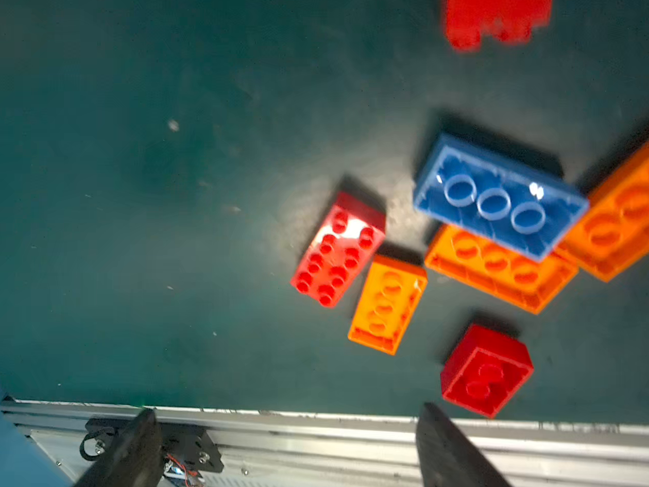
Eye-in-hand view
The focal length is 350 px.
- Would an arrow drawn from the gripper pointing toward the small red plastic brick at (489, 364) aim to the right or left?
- Right.
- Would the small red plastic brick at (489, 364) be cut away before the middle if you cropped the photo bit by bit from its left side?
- No.
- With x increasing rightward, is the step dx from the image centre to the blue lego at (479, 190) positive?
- Yes.
